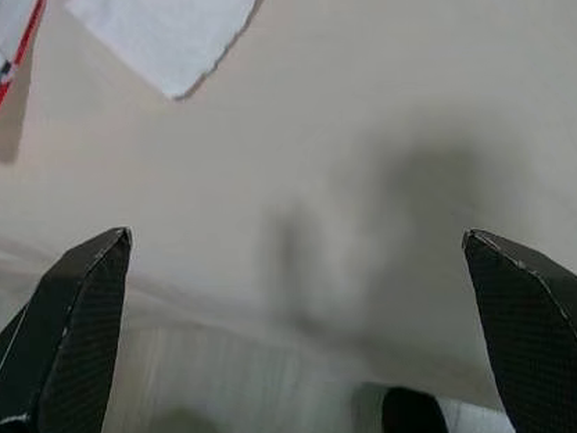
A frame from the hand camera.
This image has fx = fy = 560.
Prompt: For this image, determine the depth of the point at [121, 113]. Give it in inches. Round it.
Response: 13in

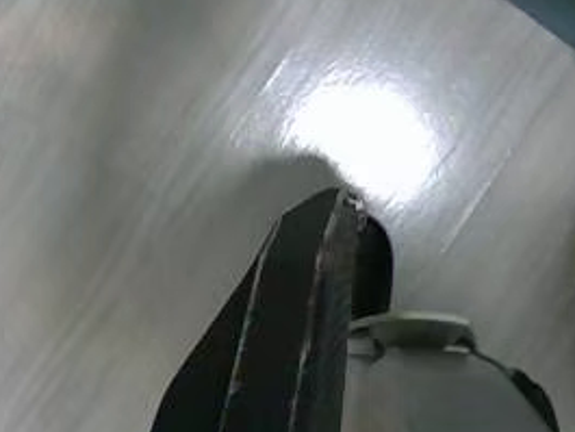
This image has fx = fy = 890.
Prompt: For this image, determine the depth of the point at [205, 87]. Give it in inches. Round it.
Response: 25in

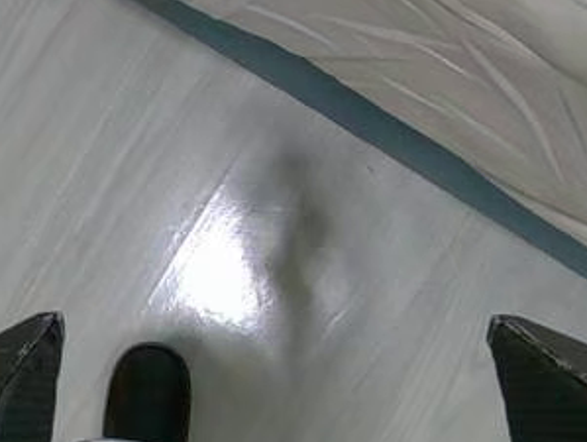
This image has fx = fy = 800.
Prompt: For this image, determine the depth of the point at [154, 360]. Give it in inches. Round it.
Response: 25in

